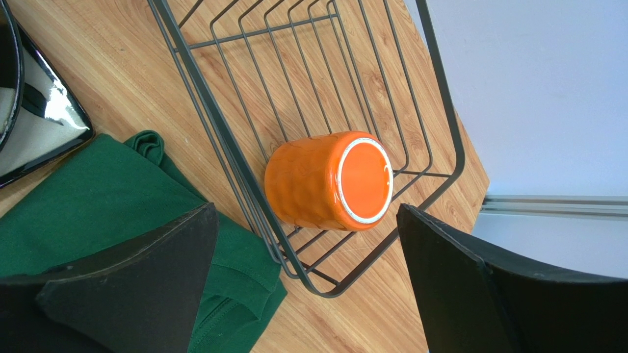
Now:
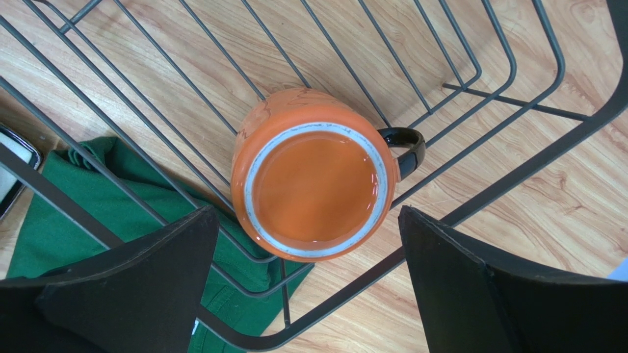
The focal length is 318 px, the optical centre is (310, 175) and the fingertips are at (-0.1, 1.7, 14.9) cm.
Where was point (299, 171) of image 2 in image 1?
[359, 166]
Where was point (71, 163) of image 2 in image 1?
[129, 146]
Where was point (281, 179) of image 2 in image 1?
[351, 168]
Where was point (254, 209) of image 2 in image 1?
[340, 182]
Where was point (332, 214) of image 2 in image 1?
[369, 197]
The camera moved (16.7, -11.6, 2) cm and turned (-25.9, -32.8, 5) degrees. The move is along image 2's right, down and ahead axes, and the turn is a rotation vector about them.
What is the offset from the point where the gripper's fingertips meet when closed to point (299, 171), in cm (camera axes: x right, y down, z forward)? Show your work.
Match in image 1: (359, 166)
Lens distortion: small
Corrected for the turn = (359, 166) rotated by (25.9, 32.8, -5) degrees = (616, -47)
Disparity in x = 616 - 299 = 317 px
Pixels from centre = 616 - 310 = 306 px
Depth = (focal length × move right - pixels from centre × move ahead) / disparity = (318 × 16.7 - 306 × 2) / 317 = (5310.6 - 612) / 317 = 4698.6 / 317 = 14.8 cm
Right of the camera = (x - centre x) × depth / focal length = (299 - 310) × 14.8 / 318 = -0.5 cm
Down from the camera = (y - centre y) × depth / focal length = (171 - 175) × 14.8 / 318 = -0.2 cm
Offset = (right, down, depth) - fingertips = (-0.5, -0.2, 14.8) - (-0.1, 1.7, 14.9) = (-0.4, -1.9, -0.1) cm
Between the fingers? maybe
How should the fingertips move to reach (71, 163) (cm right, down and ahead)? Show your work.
Match in image 1: (129, 146)
Lens distortion: small
Corrected for the turn = (129, 146) rotated by (25.9, 32.8, -5) degrees = (312, 5)
Disparity in x = 312 - 71 = 241 px
Pixels from centre = 312 - 310 = 2 px
Depth = (focal length × move right - pixels from centre × move ahead) / disparity = (318 × 16.7 - 2 × 2) / 241 = (5310.6 - 4) / 241 = 5306.6 / 241 = 22.0 cm
Right of the camera ≈ -16.8 cm
Down from the camera ≈ -0.8 cm
Offset = (right, down, depth) - fingertips = (-16.8, -0.8, 22.0) - (-0.1, 1.7, 14.9) = (-16.7, -2.5, 7.1) cm
Between the fingers? no
